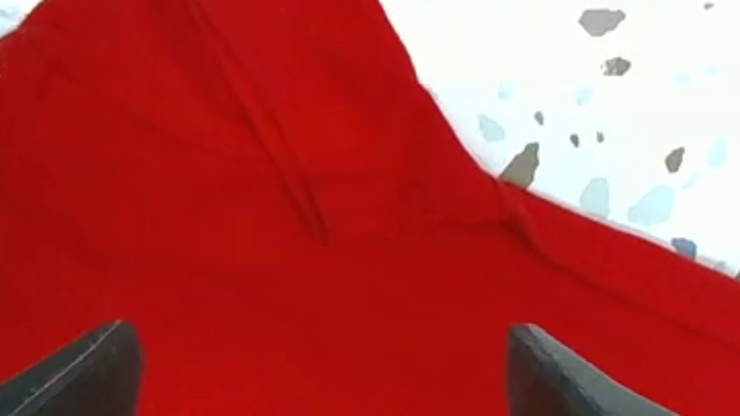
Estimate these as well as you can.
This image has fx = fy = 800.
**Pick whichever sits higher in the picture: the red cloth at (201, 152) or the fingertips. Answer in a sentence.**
The red cloth at (201, 152) is higher in the picture.

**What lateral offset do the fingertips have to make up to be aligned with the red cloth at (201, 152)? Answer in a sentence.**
The left/right gap between the gripper fingers and the red cloth measures 0.053 meters to the left.

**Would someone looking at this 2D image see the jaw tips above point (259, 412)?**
Yes.

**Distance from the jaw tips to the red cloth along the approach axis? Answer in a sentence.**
Ignoring sideways offset, the red cloth is ahead of the fingertips along the gripper's pointing direction by 0.138 meters.

